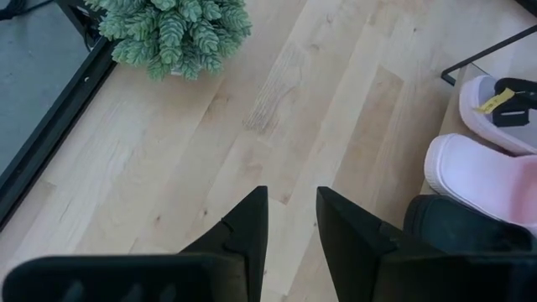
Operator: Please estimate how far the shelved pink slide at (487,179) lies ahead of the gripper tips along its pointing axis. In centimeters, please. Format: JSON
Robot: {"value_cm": 21.4}
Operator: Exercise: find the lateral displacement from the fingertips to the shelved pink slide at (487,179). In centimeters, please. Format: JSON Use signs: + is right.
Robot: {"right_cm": 26.4}
